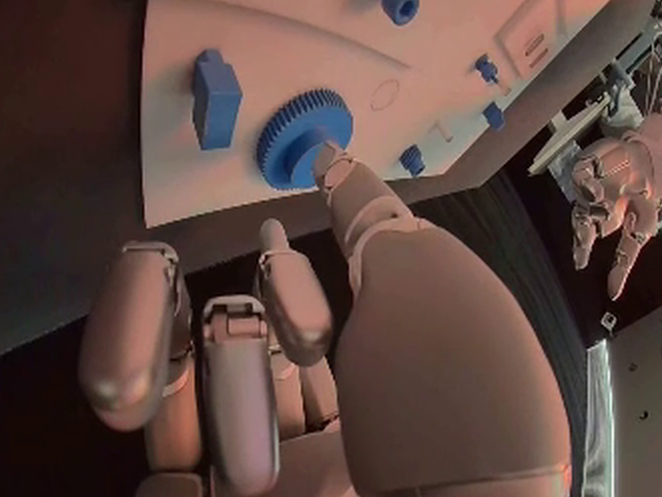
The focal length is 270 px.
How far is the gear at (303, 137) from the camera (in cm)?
13.1
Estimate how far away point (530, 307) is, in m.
1.552
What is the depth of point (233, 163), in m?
0.140
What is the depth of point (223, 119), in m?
0.082
